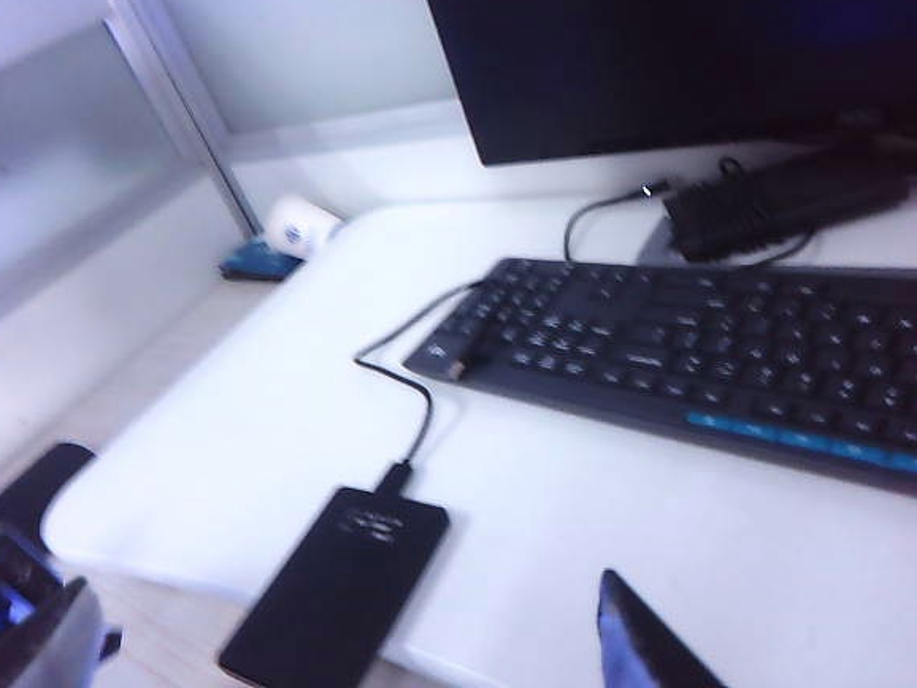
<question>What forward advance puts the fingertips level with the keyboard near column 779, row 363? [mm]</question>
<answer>Roughly 255 millimeters</answer>
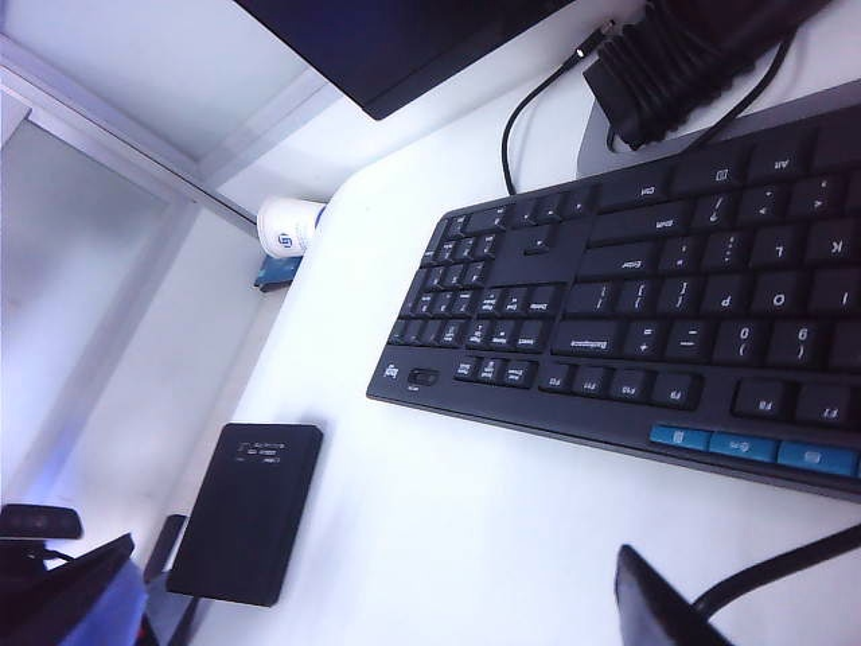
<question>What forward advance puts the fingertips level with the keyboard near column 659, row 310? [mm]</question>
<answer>Roughly 154 millimeters</answer>
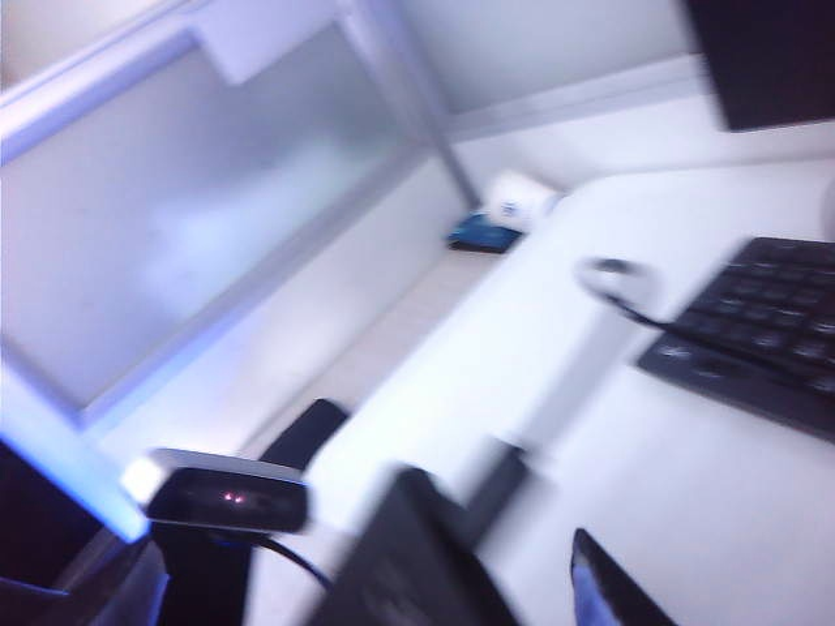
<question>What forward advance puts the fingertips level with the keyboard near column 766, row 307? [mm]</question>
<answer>Roughly 257 millimeters</answer>
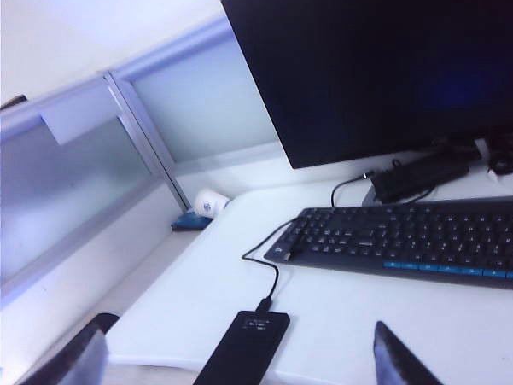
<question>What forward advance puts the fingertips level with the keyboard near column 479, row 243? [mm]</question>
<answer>Roughly 294 millimeters</answer>
